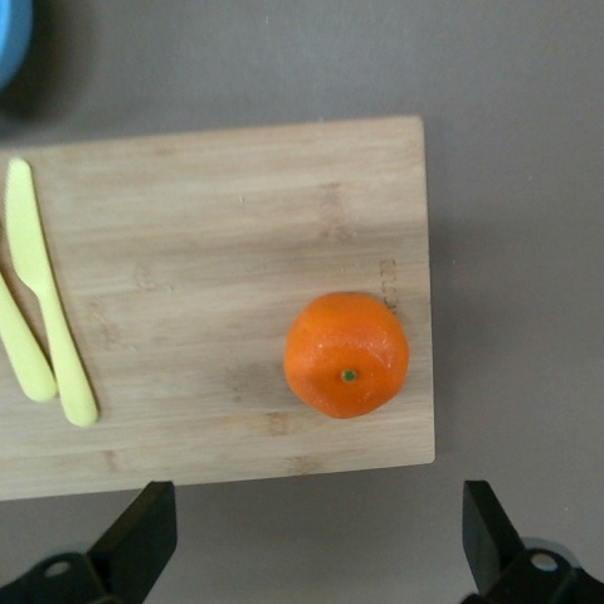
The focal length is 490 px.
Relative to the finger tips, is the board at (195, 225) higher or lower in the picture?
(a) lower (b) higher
b
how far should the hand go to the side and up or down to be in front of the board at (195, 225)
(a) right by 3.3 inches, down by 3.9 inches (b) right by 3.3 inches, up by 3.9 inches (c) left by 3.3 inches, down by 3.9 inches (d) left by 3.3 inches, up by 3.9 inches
d
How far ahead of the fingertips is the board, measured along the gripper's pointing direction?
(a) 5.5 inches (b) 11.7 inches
a
